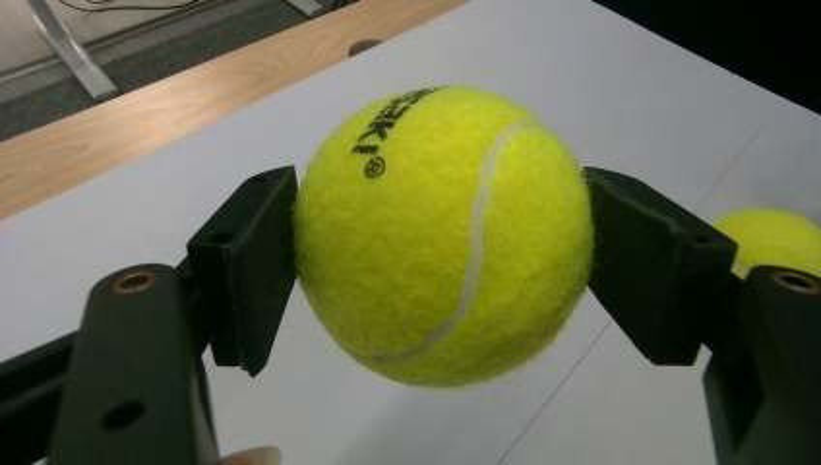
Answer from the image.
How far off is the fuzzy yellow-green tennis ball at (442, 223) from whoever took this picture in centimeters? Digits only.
7.8

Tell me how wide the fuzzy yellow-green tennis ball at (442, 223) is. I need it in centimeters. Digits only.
6.6

